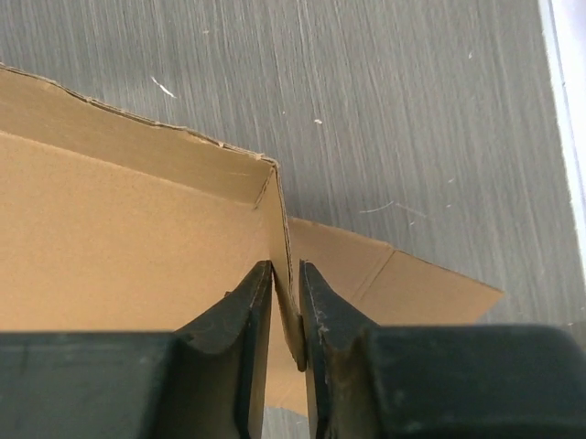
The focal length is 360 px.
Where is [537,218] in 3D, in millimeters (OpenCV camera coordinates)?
(213, -5, 303)

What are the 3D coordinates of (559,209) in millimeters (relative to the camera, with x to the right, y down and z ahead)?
(233, -12, 305)

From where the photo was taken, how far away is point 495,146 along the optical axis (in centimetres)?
30.2

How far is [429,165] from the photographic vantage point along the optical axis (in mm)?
295

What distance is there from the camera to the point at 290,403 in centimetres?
27.3

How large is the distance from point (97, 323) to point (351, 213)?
201 mm

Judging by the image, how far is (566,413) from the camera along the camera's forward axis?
0.030m

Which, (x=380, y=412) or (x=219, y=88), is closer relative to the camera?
(x=380, y=412)

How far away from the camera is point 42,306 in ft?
0.784

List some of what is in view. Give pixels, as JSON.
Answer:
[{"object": "box", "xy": [110, 239]}]

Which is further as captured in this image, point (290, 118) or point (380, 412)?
point (290, 118)

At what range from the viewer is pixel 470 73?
0.302 m

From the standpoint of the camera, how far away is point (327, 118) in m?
0.288

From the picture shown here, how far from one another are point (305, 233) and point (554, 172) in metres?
0.229

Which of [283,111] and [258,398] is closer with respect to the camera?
[258,398]

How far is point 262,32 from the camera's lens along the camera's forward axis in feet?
0.936

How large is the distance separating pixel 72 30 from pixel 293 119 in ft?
0.591

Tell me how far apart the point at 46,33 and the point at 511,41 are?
1.238ft
